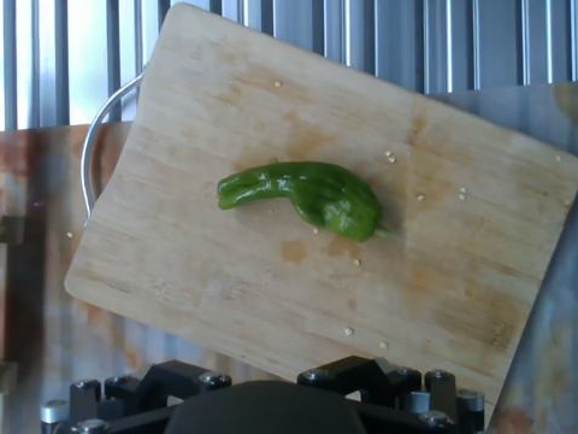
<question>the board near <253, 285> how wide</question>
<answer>23.4cm.</answer>
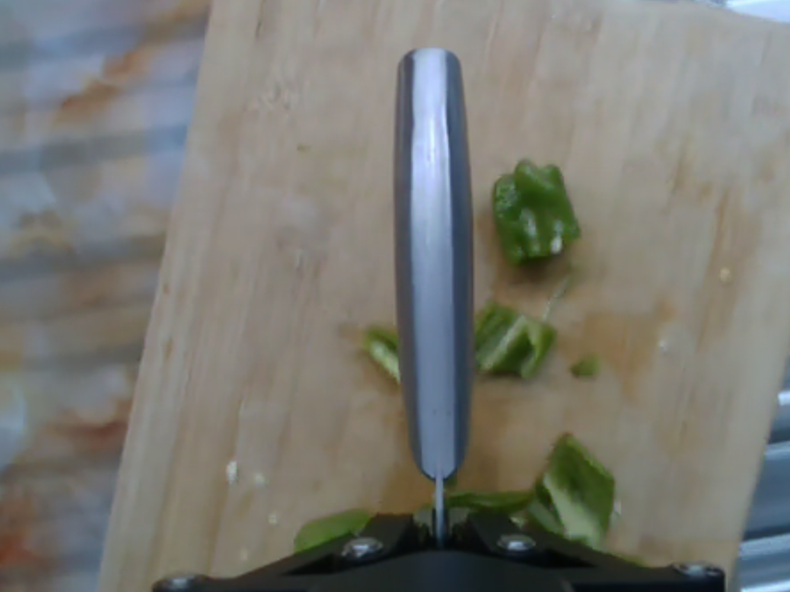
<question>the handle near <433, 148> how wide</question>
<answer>1.5cm.</answer>
